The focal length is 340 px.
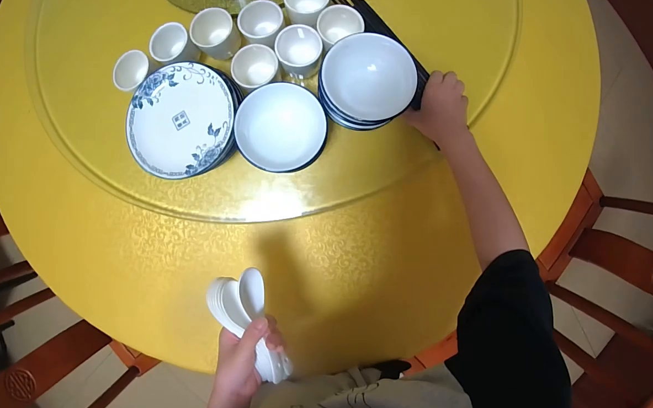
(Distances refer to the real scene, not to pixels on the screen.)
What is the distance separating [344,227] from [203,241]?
229mm

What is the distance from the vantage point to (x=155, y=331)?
21.10 inches

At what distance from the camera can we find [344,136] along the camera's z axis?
510 mm

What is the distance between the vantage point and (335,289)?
21.06 inches

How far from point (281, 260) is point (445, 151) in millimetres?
297

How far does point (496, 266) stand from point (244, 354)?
0.970 feet

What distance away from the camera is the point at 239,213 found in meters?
0.517

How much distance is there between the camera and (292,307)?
0.534 metres

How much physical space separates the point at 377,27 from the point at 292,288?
1.422 feet

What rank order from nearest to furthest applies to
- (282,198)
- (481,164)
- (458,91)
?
(481,164) < (458,91) < (282,198)

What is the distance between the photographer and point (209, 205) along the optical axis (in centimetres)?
51.5

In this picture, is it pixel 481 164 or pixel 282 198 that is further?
pixel 282 198

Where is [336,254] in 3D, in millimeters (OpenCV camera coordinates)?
(16, 79, 533)

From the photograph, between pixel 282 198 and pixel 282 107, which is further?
pixel 282 198

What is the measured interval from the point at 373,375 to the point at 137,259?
1.472 feet

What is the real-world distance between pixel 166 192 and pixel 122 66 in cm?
22.2

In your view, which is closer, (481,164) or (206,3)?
(481,164)

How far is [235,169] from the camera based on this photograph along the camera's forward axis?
0.507 metres

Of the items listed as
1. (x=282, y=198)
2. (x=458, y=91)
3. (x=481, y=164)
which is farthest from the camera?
(x=282, y=198)

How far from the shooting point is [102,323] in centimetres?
53.7

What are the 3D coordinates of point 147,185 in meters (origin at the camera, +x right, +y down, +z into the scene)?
(-0.300, -0.032, 0.513)

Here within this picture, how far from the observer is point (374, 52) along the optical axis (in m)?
0.375

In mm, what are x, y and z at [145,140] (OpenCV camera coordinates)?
(-248, -89, 416)
